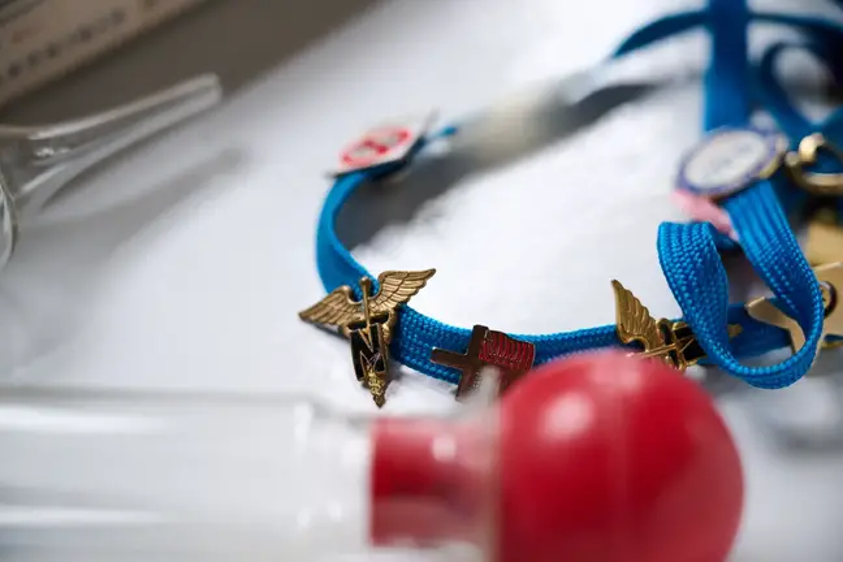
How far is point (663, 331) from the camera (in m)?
0.270
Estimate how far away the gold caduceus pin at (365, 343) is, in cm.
27.8
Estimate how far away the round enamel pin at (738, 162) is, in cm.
30.5
